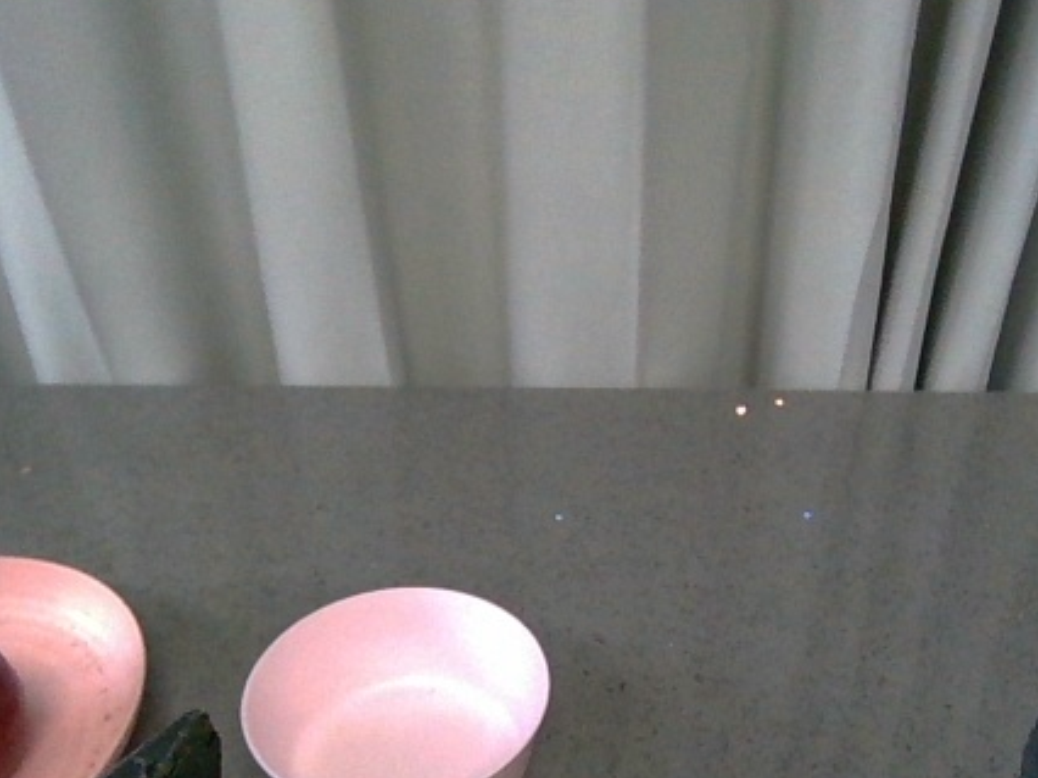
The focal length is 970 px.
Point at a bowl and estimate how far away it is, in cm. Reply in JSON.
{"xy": [391, 710], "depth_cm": 43.2}
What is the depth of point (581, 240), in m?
0.647
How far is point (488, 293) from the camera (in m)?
0.698
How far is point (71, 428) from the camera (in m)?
0.683
